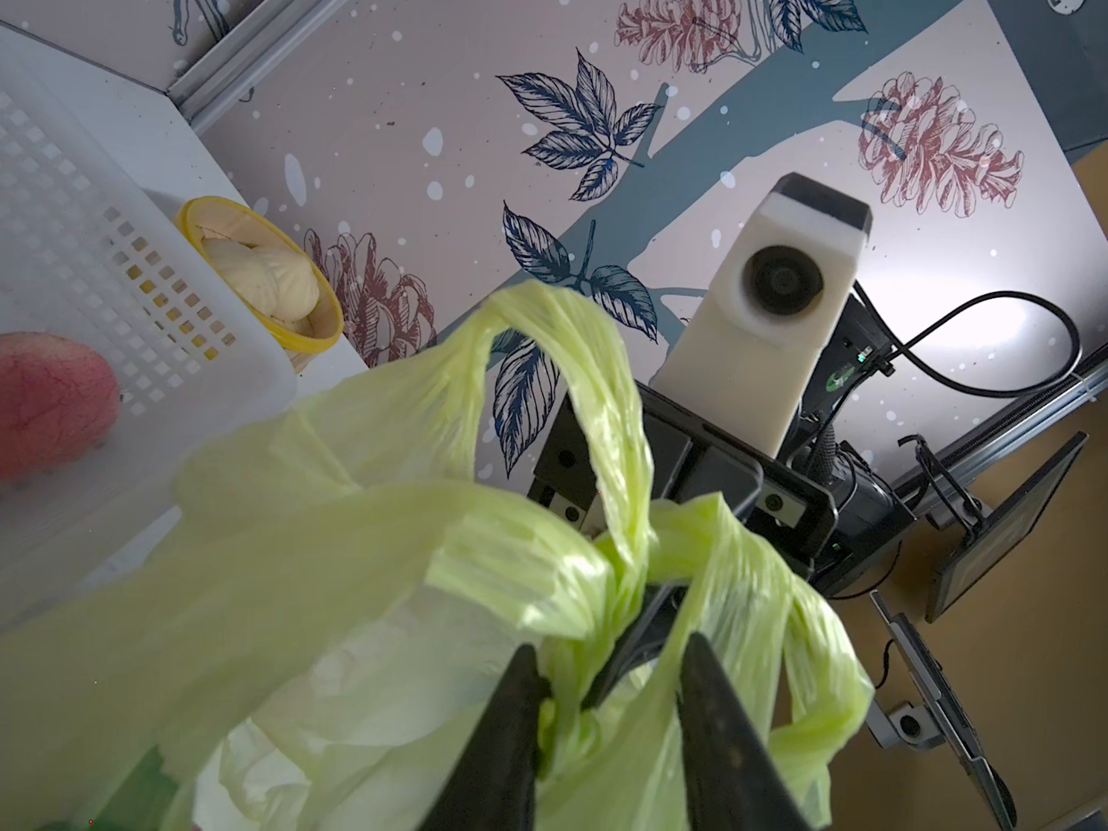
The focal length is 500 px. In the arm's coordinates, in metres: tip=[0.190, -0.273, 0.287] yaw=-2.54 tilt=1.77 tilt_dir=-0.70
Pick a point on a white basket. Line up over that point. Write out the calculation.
White basket: at (35, 241)
Spot straight below the gripper: (604, 658)
Gap right in the image ≈ -0.289 m
Gap up in the image ≈ 0.225 m
Image right, in the arm's axes = (cos(yaw), sin(yaw)) = (cos(-2.54), sin(-2.54)) = (-0.824, -0.566)
Image up, in the arm's axes = (-sin(yaw), cos(yaw)) = (0.566, -0.824)
Move = gap right × image right + gap up × image up = -0.289 × (-0.824, -0.566) + 0.225 × (0.566, -0.824) = (0.365, -0.022) m
Target = tip + move = (0.190, -0.273) + (0.365, -0.022) = (0.555, -0.295) m
Length of the move = √(0.365² + (-0.022)²) = 0.366 m
Already lined up (within 0.02 m)? 0.366 ≥ 0.02, so no
